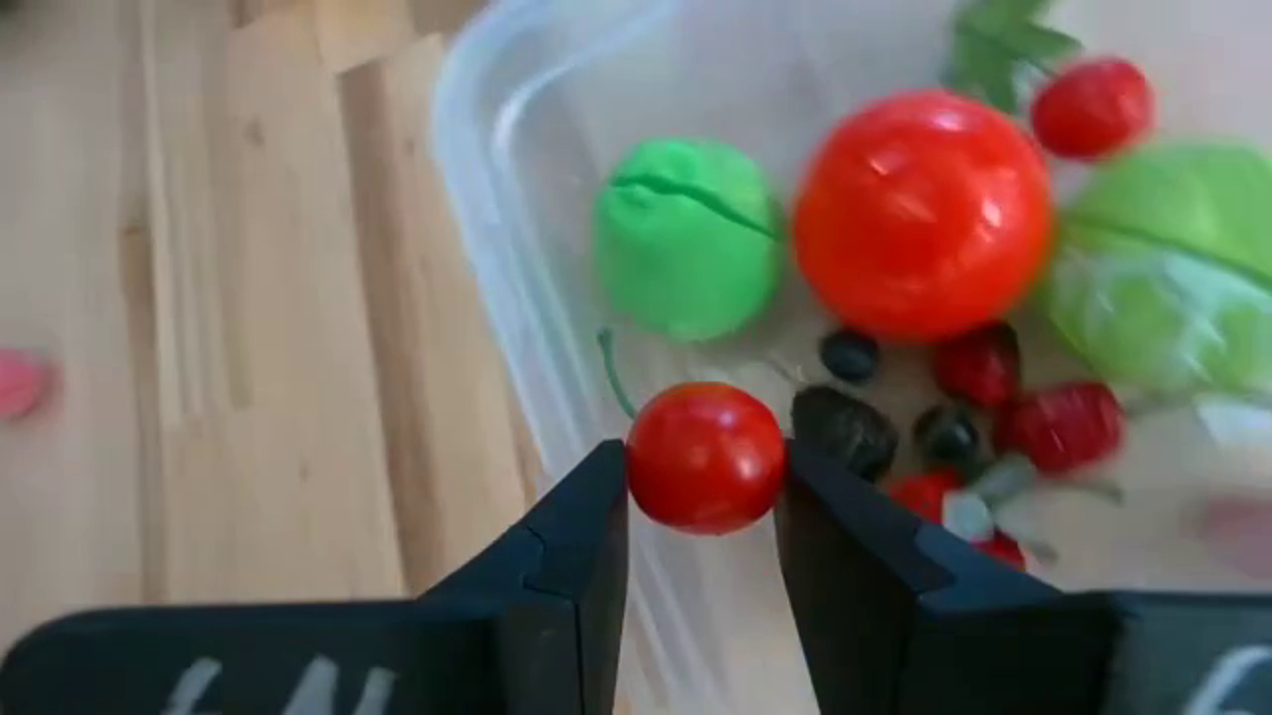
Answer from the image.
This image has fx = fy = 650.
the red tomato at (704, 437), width 2.4 cm.
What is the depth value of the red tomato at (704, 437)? 9.3 cm.
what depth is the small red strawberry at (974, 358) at 16.0 cm.
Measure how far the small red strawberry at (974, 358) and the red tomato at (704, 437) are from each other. 10.0 cm.
